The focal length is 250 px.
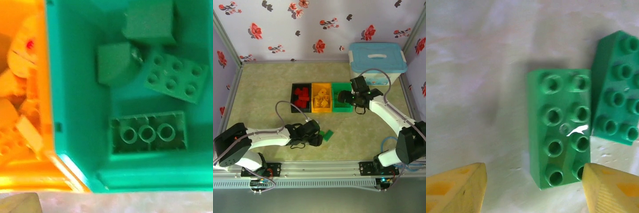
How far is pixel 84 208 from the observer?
25.2cm

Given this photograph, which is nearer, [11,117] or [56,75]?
[56,75]

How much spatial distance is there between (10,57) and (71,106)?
11.4cm

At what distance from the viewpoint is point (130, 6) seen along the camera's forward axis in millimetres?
203

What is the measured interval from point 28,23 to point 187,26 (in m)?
0.150

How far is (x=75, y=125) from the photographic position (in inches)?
7.08

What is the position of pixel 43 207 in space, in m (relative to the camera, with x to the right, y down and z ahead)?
(-0.066, 0.108, 0.274)

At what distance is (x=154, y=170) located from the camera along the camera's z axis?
17.5cm

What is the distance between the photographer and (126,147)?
0.209 metres

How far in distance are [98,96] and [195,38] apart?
3.87 inches

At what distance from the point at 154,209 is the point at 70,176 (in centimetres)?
8.5

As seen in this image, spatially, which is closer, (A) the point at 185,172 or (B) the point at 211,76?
(A) the point at 185,172

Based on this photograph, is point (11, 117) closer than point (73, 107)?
No

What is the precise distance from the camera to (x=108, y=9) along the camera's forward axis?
234mm

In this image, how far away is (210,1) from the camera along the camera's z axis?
132 mm

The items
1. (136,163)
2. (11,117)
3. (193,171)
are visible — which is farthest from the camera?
(11,117)

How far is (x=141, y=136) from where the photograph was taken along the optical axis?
0.202m

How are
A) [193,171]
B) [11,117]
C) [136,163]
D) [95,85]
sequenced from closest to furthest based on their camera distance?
1. [193,171]
2. [136,163]
3. [95,85]
4. [11,117]

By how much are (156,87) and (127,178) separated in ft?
0.248

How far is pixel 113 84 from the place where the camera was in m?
0.225

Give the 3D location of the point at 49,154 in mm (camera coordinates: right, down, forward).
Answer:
(-38, 33, 178)

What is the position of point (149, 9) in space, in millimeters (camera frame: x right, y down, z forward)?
(35, -78, 196)
